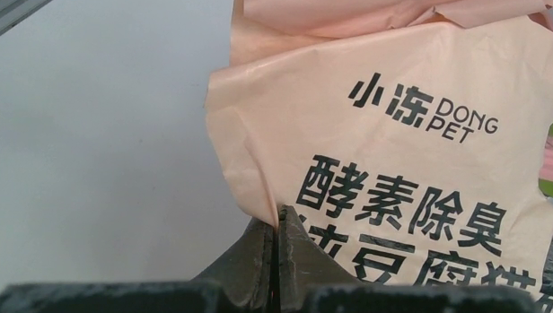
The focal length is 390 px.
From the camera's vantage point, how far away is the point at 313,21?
12.8 centimetres

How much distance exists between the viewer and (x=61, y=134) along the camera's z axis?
313 millimetres

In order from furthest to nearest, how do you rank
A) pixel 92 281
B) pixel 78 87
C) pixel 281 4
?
pixel 78 87 > pixel 92 281 > pixel 281 4

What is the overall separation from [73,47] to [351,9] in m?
0.324

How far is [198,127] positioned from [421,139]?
0.258 m

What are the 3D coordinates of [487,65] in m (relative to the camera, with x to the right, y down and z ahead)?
(0.082, -0.035, 0.149)

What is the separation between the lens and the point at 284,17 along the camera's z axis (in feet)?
0.408

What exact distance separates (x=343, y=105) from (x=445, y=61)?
42 mm

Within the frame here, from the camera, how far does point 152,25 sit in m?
0.421

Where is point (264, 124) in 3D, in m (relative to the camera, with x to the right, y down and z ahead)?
(-0.004, -0.011, 0.128)

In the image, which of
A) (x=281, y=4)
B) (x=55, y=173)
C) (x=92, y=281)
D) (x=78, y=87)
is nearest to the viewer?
(x=281, y=4)

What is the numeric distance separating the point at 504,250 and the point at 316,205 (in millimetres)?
95

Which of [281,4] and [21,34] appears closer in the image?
[281,4]

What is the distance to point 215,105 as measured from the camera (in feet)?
0.396

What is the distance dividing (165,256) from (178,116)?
0.138 meters

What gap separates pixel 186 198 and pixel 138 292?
300 millimetres

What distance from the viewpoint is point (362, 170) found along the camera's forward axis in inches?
5.82

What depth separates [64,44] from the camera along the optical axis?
0.361 meters

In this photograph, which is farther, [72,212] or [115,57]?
[115,57]

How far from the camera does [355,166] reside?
147mm

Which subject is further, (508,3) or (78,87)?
(78,87)

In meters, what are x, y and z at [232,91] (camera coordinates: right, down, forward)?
(-0.014, -0.020, 0.120)

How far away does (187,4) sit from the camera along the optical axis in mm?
463
